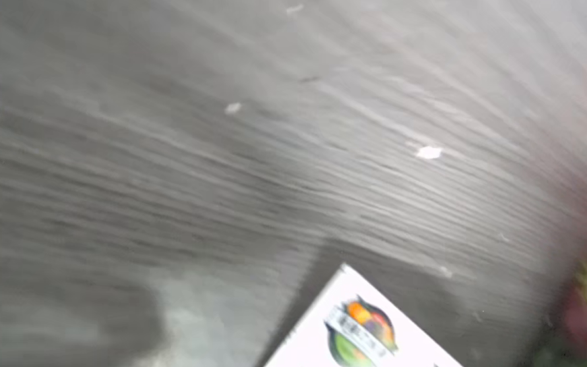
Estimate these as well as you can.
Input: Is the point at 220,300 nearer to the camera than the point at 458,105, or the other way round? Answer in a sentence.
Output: Comparing the point at 458,105 with the point at 220,300, the nearer to the camera is the point at 220,300.
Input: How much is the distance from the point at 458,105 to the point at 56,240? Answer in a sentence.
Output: The point at 458,105 and the point at 56,240 are 11.8 centimeters apart.
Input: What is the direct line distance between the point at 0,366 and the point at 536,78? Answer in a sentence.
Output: In the real scene, the point at 0,366 and the point at 536,78 are separated by 17.9 centimeters, point to point.
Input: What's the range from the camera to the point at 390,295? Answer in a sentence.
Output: From the look of it, the point at 390,295 is 14.6 centimeters from the camera.
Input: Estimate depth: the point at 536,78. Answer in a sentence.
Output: The z-distance from the camera to the point at 536,78 is 16.2 centimeters.
